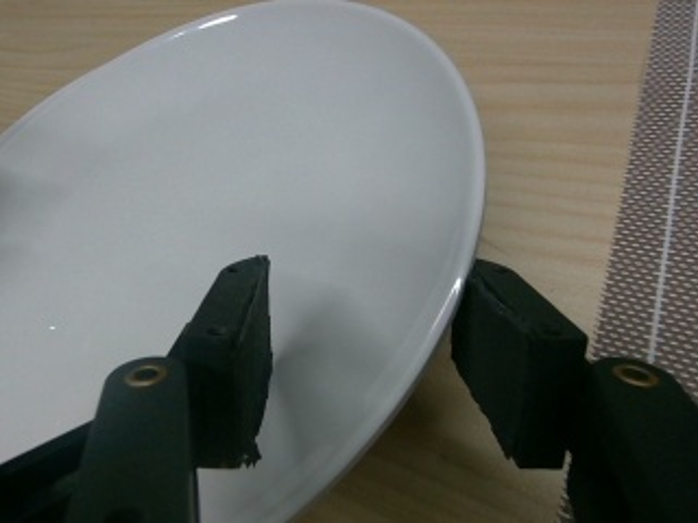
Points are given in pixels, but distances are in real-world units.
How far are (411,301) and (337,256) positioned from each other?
0.127 feet

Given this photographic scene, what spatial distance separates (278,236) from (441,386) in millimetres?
74

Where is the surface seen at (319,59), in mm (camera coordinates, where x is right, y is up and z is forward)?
(-11, 77, 180)

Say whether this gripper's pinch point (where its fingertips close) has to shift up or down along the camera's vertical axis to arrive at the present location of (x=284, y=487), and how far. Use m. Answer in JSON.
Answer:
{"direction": "down", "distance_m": 0.033}

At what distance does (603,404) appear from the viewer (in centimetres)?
6.4

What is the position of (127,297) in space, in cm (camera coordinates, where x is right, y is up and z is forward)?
(-8.1, -1.3, 16.9)

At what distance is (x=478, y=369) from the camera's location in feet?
0.280

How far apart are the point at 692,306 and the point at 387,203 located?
0.273 ft

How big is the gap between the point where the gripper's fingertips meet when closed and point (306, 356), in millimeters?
22

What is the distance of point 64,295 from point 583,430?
6.98 inches

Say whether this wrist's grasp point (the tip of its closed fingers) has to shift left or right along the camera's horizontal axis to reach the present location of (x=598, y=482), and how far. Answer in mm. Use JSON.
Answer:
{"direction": "right", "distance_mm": 31}

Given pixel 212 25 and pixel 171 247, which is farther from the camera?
pixel 212 25

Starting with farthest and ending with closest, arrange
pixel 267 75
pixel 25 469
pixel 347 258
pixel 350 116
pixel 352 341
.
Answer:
pixel 267 75, pixel 350 116, pixel 347 258, pixel 352 341, pixel 25 469

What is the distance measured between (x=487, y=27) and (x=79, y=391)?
0.210m

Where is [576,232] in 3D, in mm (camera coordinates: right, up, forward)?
(67, 9, 143)

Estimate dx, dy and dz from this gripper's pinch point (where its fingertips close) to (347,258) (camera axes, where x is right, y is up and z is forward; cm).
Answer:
(-0.3, 0.7, 2.9)

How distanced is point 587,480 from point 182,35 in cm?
21.4

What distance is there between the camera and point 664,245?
135 mm

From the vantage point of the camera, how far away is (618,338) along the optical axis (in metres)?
0.124

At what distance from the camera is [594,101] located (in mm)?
167

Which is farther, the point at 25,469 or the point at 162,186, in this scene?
the point at 162,186

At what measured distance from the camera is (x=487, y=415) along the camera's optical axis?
3.23 inches

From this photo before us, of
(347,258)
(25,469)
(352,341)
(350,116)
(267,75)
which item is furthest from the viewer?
(267,75)

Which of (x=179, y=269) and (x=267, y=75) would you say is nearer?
(x=179, y=269)

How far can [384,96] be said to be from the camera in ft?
0.531

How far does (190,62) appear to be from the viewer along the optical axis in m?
0.202

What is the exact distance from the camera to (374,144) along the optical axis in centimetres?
16.1
